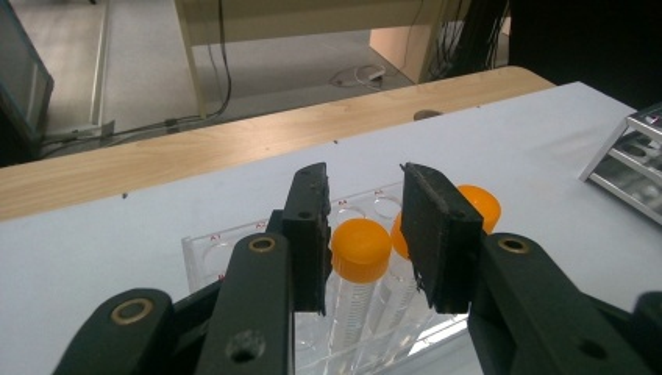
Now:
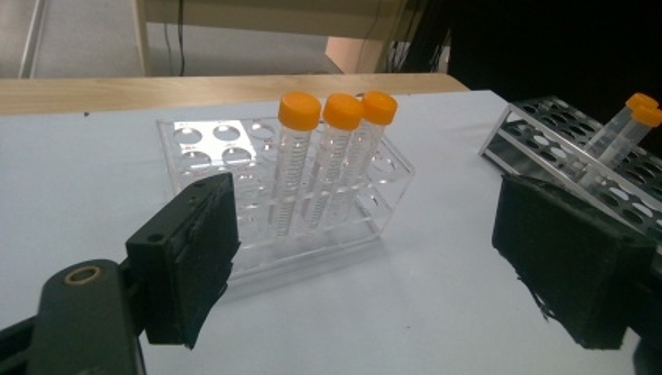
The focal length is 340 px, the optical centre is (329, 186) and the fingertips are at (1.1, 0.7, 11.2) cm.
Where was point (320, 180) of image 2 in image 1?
[392, 308]
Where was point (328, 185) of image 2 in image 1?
[401, 310]
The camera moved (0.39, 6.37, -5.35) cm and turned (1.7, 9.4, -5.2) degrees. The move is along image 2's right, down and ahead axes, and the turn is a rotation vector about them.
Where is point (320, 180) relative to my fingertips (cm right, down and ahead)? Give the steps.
In image 1: (392, 308)
Lens distortion: small
With the camera's turn undone = (392, 308) rotated by (-1.7, -9.4, 5.2) degrees = (324, 320)
Disparity in y = 320 - 180 = 140 px
Pixels from centre = 320 - 186 = 134 px
Depth = (focal length × move down - pixels from centre × move ahead) / disparity = (340 × 6.37 - 134 × (-5.35)) / 140 = (2165.8 - (-716.9)) / 140 = 2882.7 / 140 = 20.6 cm
Right of the camera = (x - centre x) × depth / focal length = (320 - 329) × 20.6 / 340 = -0.5 cm
Down from the camera = (y - centre y) × depth / focal length = (180 - 186) × 20.6 / 340 = -0.4 cm
From the fingertips = (right, down, depth) - fingertips = (-0.5, -0.4, 20.6) - (1.1, 0.7, 11.2) = (-1.6, -1.1, 9.4) cm
Is that point where the fingertips would close? no
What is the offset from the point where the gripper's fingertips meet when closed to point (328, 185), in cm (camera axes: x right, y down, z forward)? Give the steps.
In image 1: (401, 310)
Lens distortion: small
With the camera's turn undone = (401, 310) rotated by (-1.7, -9.4, 5.2) degrees = (333, 323)
Disparity in y = 323 - 185 = 138 px
Pixels from centre = 323 - 186 = 137 px
Depth = (focal length × move down - pixels from centre × move ahead) / disparity = (340 × 6.37 - 137 × (-5.35)) / 138 = (2165.8 - (-732.95)) / 138 = 2898.75 / 138 = 21.0 cm
Right of the camera = (x - centre x) × depth / focal length = (328 - 329) × 21.0 / 340 = -0.1 cm
Down from the camera = (y - centre y) × depth / focal length = (185 - 186) × 21.0 / 340 = -0.1 cm
From the fingertips = (right, down, depth) - fingertips = (-0.1, -0.1, 21.0) - (1.1, 0.7, 11.2) = (-1.2, -0.8, 9.8) cm
Is that point where the fingertips would close? no
